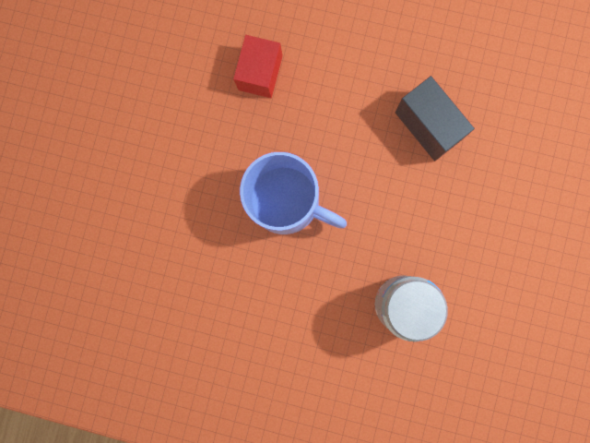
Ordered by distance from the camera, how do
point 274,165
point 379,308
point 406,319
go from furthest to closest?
1. point 274,165
2. point 379,308
3. point 406,319

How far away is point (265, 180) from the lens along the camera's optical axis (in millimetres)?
717

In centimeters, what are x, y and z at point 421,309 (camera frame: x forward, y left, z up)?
(60.1, -12.2, -8.4)

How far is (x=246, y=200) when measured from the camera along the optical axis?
2.152ft

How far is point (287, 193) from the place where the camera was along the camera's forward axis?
71.5 cm

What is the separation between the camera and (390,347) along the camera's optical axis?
0.70 metres

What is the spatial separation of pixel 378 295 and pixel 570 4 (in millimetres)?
403

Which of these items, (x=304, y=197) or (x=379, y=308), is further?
(x=304, y=197)

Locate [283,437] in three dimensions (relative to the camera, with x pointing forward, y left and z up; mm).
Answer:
(701, 13, -242)

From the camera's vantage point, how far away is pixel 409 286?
60.3cm

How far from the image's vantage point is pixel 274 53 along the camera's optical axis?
686mm

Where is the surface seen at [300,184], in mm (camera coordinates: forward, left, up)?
(715, -6, 43)

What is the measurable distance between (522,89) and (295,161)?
28.2cm

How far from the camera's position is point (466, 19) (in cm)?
72.5

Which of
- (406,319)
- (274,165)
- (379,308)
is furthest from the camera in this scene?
(274,165)

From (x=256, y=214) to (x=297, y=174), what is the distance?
0.07m

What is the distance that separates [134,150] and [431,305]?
0.38 metres

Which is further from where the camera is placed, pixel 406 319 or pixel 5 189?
pixel 5 189

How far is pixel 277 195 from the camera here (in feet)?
2.35

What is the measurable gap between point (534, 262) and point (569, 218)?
0.06 metres

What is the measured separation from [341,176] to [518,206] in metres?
0.20

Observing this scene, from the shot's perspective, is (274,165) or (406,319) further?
(274,165)

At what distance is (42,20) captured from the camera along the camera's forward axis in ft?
2.45
